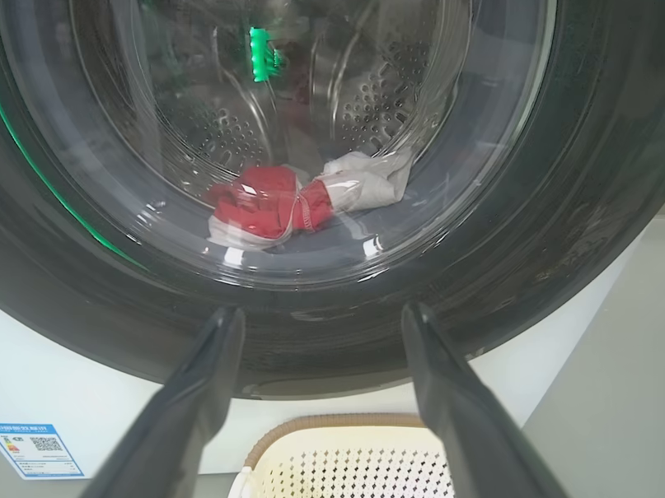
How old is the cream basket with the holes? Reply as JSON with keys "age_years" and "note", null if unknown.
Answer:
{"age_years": null, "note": "can't tell the basket's age from a photo"}
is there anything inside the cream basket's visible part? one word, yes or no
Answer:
No
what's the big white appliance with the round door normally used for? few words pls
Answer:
washing clothes
Which of point (249, 407) and point (497, 127) is at the greater distance from the camera?
Answer:
Point (249, 407).
For the clothes near (273, 206) and point (23, 78), whose distance to the camera is larger?
Answer:
I'd go with the clothes near (273, 206).
